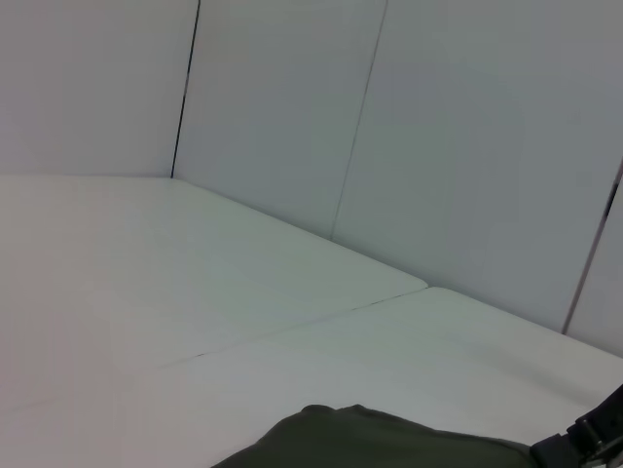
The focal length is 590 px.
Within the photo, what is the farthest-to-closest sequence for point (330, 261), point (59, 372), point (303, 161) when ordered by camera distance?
point (303, 161) → point (330, 261) → point (59, 372)

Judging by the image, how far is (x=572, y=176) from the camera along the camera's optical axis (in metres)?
0.755

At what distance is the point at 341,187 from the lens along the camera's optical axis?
955mm

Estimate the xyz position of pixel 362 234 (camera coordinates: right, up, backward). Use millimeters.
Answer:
(91, 5, -940)

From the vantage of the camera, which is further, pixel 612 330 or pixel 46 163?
pixel 46 163

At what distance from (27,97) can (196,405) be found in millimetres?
666

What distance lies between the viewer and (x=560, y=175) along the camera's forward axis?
76.3cm

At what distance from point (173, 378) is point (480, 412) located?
0.258 m

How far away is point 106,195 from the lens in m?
0.927

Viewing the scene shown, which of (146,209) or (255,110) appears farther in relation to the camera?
(255,110)

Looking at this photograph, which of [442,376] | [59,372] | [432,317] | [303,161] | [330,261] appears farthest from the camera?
[303,161]

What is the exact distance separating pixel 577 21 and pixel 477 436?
54.4cm

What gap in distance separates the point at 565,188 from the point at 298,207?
0.421 meters

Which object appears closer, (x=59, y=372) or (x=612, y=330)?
(x=59, y=372)

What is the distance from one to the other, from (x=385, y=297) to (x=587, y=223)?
268 millimetres

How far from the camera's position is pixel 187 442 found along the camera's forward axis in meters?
0.380

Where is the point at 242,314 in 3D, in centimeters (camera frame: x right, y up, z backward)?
(-6.2, -7.7, -59.6)

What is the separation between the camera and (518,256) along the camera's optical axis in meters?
0.803

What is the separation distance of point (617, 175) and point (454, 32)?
0.289 m

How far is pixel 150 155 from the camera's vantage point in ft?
3.630

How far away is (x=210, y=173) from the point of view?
1.118m

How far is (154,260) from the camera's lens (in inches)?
27.15

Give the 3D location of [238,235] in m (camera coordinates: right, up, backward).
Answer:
(-0.100, 0.003, -0.881)
